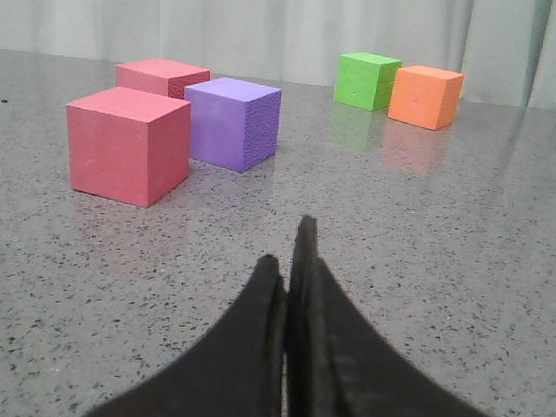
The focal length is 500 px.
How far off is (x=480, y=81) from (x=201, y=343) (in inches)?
29.27

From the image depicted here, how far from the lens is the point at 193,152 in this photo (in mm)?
429

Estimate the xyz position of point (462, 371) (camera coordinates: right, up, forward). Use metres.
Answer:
(0.083, -0.073, 0.230)

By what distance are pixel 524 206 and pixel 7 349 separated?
36.5 cm

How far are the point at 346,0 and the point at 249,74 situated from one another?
176 mm

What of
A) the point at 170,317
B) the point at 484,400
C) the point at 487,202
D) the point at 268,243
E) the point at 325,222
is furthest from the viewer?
the point at 487,202

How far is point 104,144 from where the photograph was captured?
1.094 feet

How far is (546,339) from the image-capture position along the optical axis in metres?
0.255

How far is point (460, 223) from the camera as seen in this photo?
363 mm

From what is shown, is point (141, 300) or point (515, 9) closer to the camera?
point (141, 300)

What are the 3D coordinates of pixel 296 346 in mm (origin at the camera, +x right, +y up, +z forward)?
(3, -26, 95)

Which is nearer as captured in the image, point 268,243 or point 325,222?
point 268,243

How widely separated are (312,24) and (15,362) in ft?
2.013

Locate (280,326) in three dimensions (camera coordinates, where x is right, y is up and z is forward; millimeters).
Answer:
(0, -22, 97)

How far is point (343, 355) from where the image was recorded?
74 mm

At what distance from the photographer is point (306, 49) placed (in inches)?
28.56

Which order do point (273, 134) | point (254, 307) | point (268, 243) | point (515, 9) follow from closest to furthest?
1. point (254, 307)
2. point (268, 243)
3. point (273, 134)
4. point (515, 9)

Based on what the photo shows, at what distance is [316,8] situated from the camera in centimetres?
70.0

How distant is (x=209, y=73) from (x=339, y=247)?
24.2 cm

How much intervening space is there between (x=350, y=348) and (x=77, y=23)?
2.554 ft

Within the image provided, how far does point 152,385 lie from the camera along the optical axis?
0.066m

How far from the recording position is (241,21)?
714 millimetres

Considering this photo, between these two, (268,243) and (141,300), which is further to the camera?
(268,243)
